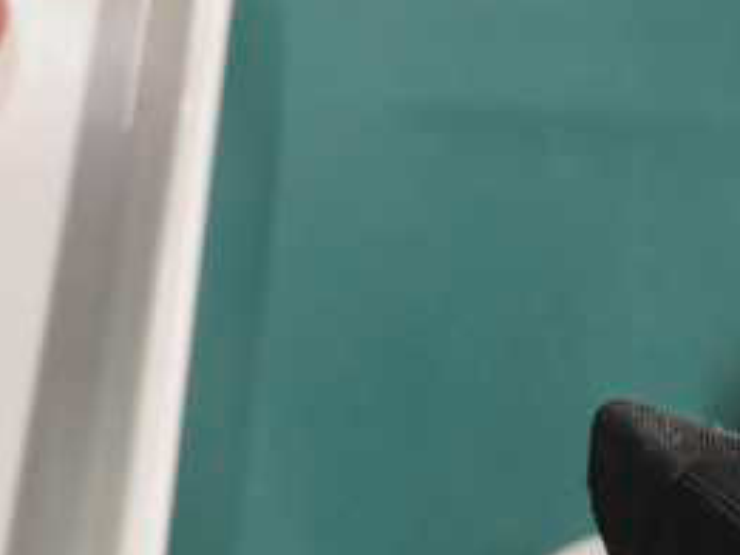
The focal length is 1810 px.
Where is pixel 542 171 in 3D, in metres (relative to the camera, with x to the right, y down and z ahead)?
(0.046, -0.028, 0.488)

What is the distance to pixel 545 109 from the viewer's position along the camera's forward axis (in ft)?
1.64

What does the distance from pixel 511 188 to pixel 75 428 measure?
0.440 ft

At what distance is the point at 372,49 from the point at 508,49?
38mm

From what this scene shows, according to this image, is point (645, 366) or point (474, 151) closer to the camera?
point (645, 366)

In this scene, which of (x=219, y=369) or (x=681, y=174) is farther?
(x=681, y=174)

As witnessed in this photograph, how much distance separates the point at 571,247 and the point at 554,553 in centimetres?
8.9

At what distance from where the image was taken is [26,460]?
1.412 ft

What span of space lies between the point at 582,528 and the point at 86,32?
201 millimetres

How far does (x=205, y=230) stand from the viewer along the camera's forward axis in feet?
1.55

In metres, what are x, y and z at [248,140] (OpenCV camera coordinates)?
(-0.033, -0.037, 0.491)

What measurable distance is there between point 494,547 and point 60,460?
106 mm

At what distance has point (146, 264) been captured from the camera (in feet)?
1.42

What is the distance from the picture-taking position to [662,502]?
0.478ft

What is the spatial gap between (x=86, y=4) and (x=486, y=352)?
159mm

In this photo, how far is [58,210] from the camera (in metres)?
0.47

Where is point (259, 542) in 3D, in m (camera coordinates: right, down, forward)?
(-0.026, 0.062, 0.422)

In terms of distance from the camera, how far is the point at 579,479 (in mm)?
436

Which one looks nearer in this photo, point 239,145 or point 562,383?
point 562,383

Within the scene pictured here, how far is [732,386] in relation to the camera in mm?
452

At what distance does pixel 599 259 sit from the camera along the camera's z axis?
1.551 feet
